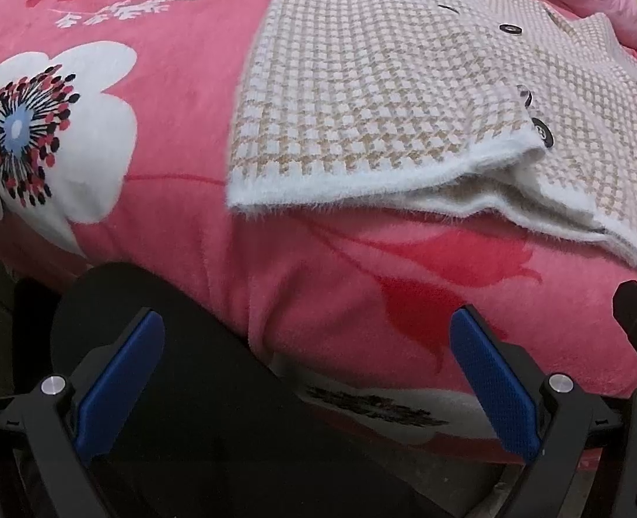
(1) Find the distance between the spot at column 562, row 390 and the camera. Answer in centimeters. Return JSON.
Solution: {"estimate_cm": 6.6}
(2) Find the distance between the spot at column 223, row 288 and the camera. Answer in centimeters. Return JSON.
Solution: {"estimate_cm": 21.5}
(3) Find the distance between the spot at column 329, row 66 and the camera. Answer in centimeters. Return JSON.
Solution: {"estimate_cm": 24.3}
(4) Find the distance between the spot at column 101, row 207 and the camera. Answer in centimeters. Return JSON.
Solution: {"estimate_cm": 21.4}
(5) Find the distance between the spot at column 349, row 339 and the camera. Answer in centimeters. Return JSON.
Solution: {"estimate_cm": 21.4}
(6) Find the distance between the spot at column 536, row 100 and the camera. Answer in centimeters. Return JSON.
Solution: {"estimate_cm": 25.2}
